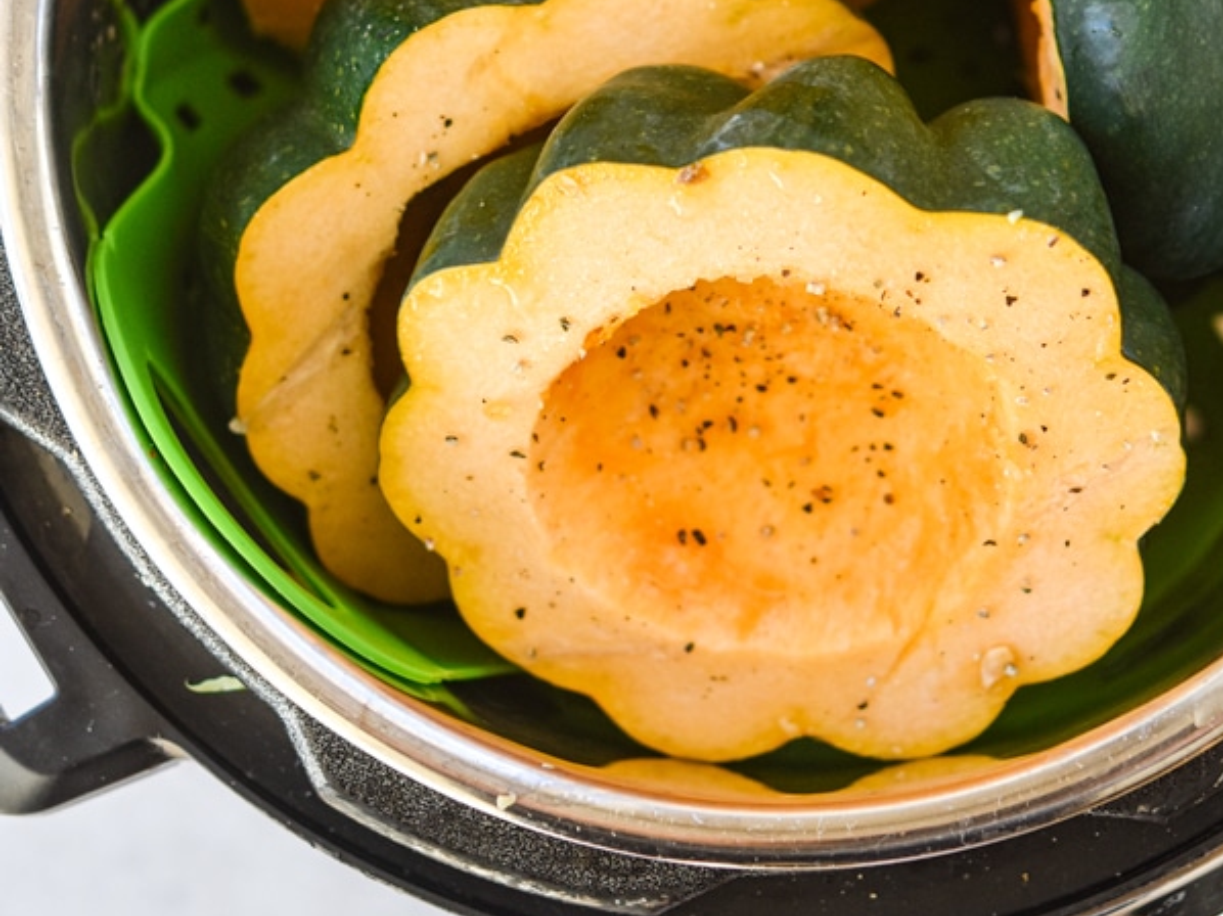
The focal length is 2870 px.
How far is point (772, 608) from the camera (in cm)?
46.8
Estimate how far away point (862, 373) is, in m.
0.473
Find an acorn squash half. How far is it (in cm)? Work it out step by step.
Location: (788, 409)
Opposite edges: (412, 379), (1176, 440)
Size in pixels = √((1176 - 412)² + (440 - 379)²) = 766 px
Physical size ≈ 12.2 cm
Distance from the camera = focal length × physical size / size in pixels = 2870 × 12.2 / 766 = 45.7 cm
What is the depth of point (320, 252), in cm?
46.7
